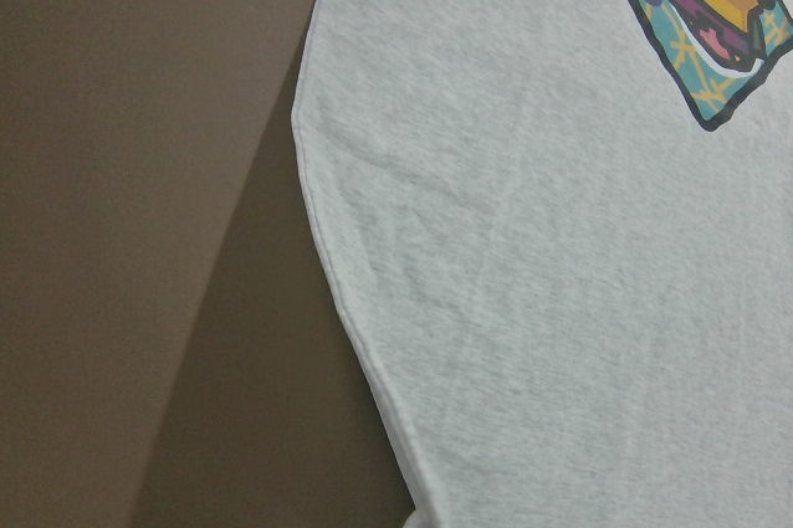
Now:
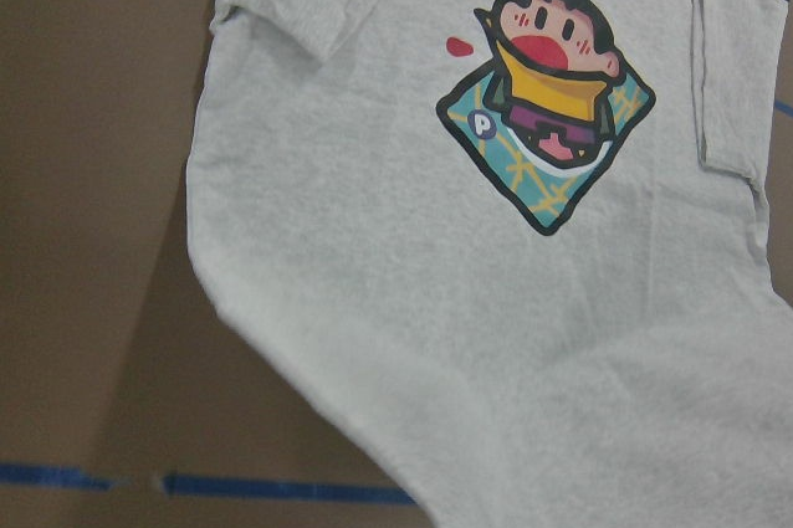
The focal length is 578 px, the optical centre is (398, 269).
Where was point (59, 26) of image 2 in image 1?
out of view
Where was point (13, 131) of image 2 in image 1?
out of view
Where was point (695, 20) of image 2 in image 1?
out of view
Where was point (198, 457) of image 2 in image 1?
out of view
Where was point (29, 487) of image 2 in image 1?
out of view
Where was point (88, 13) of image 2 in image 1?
out of view
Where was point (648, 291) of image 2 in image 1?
out of view
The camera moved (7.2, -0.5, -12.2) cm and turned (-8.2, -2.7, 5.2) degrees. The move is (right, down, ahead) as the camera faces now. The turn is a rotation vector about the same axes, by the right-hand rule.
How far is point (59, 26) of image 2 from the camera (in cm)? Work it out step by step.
In image 1: out of view, so can't triangulate
Estimated depth ~ 33.2 cm
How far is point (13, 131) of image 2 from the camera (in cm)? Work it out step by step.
In image 1: out of view, so can't triangulate
Estimated depth ~ 32.0 cm
